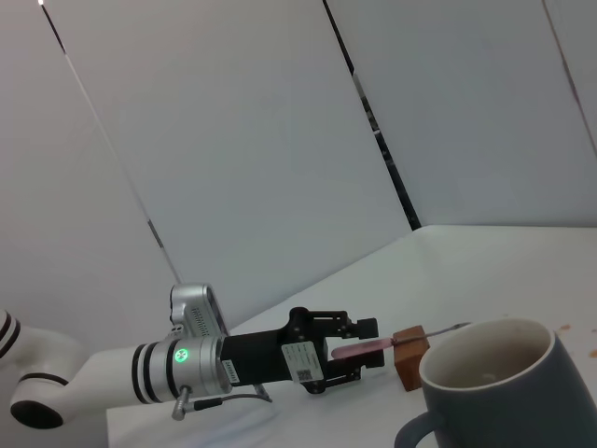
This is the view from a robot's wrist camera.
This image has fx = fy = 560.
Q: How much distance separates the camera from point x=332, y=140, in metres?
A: I'd estimate 0.931 metres.
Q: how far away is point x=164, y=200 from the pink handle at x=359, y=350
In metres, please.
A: 0.433 metres
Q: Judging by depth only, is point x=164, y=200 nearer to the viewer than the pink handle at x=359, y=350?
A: no
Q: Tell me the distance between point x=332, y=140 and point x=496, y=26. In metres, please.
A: roughly 0.332 metres
